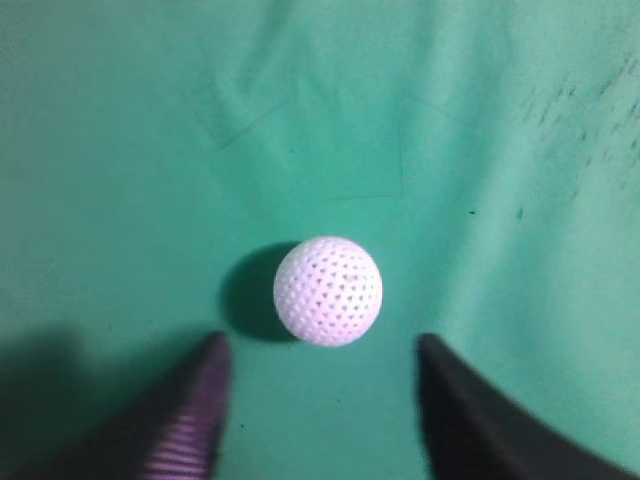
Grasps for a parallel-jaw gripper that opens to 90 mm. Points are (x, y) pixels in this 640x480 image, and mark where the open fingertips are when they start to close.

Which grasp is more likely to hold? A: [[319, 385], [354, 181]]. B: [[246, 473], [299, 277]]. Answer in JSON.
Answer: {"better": "A", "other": "finger_hits_object"}

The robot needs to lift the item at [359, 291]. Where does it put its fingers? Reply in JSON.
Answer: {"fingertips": [[249, 275], [406, 290]]}

